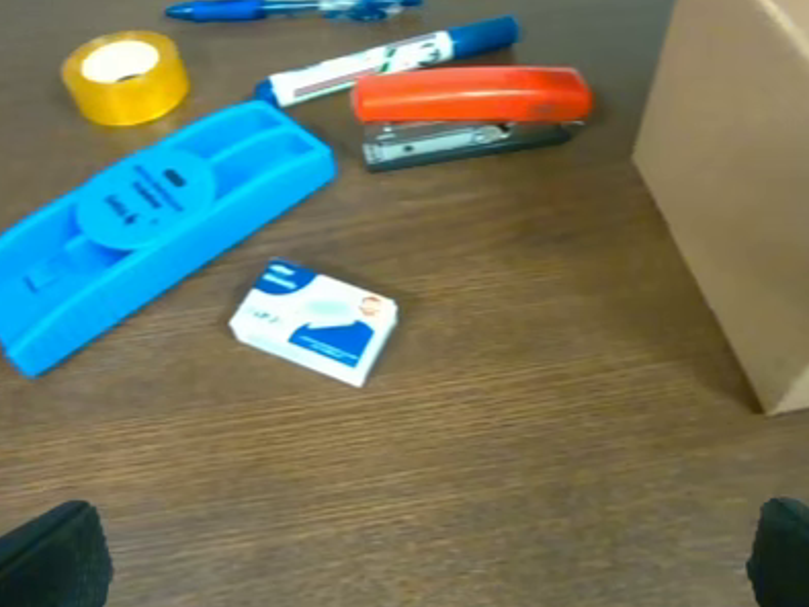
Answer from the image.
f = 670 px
The small white carton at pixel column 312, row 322, left or right of the fingertips, and how much in centimeters? Use signs: + is right.
-4.3
What's the remaining forward stroke to the small white carton in centimeters?
13.4
